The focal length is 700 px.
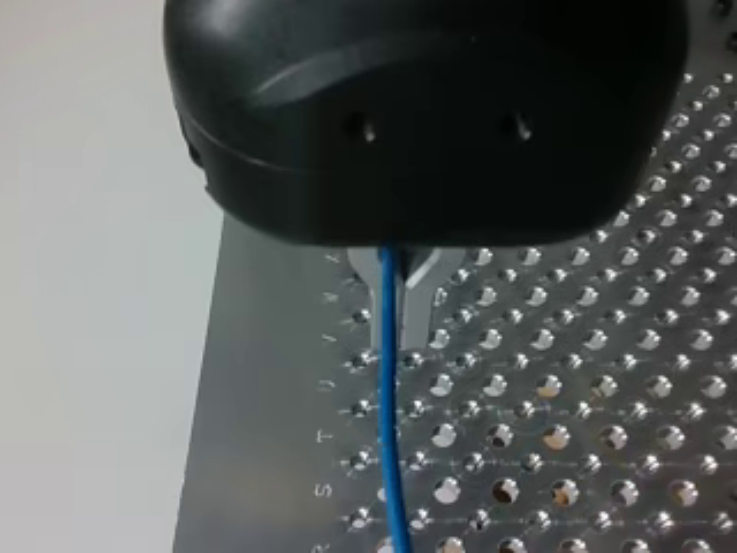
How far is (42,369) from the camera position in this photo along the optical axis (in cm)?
27.6

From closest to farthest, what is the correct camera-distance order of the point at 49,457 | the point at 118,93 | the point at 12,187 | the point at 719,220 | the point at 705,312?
the point at 49,457 < the point at 705,312 < the point at 719,220 < the point at 12,187 < the point at 118,93

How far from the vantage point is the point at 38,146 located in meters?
0.362

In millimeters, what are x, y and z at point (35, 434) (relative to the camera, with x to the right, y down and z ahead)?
(-125, 59, 259)

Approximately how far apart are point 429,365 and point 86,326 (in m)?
0.143

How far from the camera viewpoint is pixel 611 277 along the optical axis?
291 millimetres

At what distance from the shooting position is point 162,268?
30.6 centimetres

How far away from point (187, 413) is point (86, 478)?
0.041m

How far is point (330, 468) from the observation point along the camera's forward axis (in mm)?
246

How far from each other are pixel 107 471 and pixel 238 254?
10.2 cm

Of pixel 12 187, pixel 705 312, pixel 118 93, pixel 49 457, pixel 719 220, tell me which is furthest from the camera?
pixel 118 93

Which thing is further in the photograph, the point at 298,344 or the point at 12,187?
the point at 12,187

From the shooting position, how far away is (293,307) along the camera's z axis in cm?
28.4

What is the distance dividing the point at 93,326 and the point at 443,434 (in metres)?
0.150

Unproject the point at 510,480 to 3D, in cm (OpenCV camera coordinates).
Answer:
(4.9, 7.1, 24.3)

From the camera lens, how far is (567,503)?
0.239m

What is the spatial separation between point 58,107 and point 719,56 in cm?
35.0

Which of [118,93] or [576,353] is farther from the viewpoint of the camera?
[118,93]

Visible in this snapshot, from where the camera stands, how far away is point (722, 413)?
25.7 centimetres

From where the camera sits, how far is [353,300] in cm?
28.6

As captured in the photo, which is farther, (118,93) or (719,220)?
(118,93)

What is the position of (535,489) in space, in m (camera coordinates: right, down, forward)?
(0.057, 0.073, 0.241)

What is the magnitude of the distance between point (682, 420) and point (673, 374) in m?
0.019
